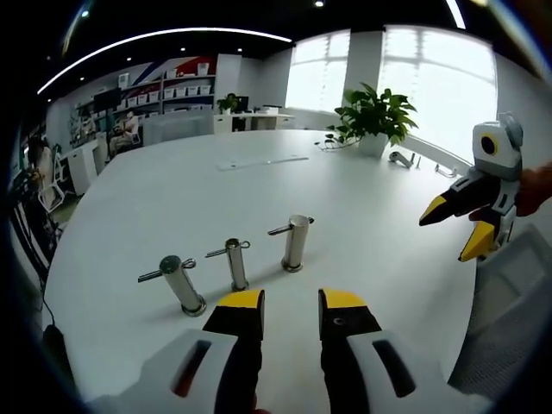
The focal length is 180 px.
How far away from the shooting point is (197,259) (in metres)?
0.196

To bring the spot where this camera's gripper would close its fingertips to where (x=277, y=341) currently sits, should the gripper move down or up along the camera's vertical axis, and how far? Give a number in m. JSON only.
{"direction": "down", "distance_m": 0.056}

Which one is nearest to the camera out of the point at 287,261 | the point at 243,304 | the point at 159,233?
the point at 243,304

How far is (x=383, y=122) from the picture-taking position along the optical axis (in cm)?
66.6

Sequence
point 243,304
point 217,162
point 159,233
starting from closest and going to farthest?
point 243,304, point 159,233, point 217,162

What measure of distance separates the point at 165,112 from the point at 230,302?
17.445 ft

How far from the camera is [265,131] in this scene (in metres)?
1.046

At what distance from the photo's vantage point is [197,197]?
0.318m

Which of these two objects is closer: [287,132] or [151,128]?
[151,128]

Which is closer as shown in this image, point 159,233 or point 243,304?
point 243,304

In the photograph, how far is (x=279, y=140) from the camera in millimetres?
827

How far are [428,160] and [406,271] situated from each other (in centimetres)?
159.2

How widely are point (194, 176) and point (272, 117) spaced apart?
3151mm

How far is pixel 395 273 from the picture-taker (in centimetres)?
20.3

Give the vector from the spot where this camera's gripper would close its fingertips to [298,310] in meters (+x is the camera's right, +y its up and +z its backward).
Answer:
(0.007, -0.039, -0.043)

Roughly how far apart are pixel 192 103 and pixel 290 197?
16.751 ft

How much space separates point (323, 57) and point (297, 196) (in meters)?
3.794

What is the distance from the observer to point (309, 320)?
150mm

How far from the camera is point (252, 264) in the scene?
203 mm

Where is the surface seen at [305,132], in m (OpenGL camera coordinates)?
(0.119, 0.532, -1.158)

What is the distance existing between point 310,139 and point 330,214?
0.743m

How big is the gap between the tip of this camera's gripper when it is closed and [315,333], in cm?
6.2

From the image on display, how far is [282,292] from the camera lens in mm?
175

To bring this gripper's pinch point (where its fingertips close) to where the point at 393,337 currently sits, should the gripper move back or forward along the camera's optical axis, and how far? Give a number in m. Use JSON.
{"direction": "back", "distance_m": 0.062}

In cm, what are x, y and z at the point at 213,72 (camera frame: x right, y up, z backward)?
(-205.5, 378.2, -362.5)

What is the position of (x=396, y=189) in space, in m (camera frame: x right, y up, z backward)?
(0.317, 0.062, -0.467)

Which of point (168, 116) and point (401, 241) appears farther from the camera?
point (168, 116)
